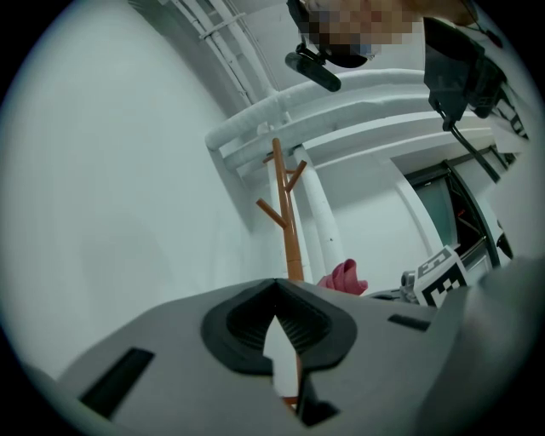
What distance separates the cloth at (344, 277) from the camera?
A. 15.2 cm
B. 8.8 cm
A. 15.2 cm
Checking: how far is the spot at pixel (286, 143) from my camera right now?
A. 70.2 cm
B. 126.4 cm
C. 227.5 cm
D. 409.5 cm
A. 70.2 cm
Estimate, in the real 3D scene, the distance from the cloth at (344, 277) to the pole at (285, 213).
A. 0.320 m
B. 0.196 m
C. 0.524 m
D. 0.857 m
B. 0.196 m
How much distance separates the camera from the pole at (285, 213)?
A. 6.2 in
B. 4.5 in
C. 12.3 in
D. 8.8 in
C. 12.3 in
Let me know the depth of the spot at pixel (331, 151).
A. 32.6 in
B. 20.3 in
A. 32.6 in
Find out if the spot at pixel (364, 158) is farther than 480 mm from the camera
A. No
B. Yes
B. Yes
